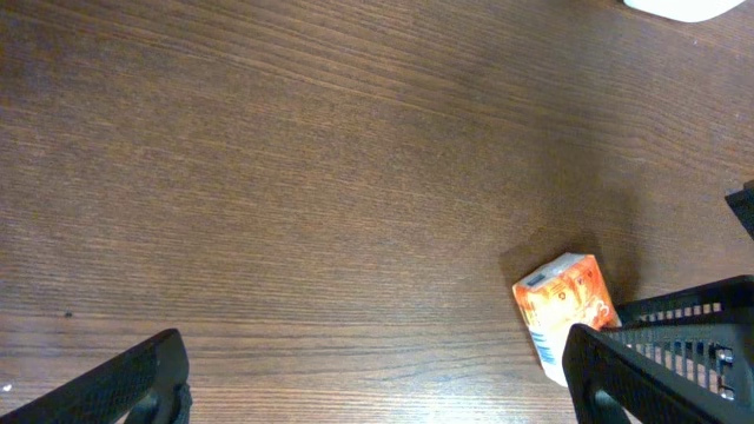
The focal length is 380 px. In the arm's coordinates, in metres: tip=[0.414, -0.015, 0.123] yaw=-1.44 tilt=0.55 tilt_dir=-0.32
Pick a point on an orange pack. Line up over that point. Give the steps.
Orange pack: at (561, 295)
Spot straight below the gripper: (317, 276)
Offset right in the picture ≈ 0.149 m
Offset up in the picture ≈ -0.012 m
Picture right, in the arm's axes = (cos(yaw), sin(yaw)) = (cos(-1.44), sin(-1.44)) = (0.130, -0.991)
Picture up, in the arm's axes = (-sin(yaw), cos(yaw)) = (0.991, 0.130)
Move = offset right × picture right + offset up × picture up = 0.149 × (0.130, -0.991) + (-0.012) × (0.991, 0.130) = (0.007, -0.149) m
Goal = tip + move = (0.414, -0.015) + (0.007, -0.149) = (0.421, -0.164) m
Length of the move = √(0.007² + (-0.149)²) = 0.149 m
Lined up before moving (within 0.02 m)? 0.149 ≥ 0.02, so no
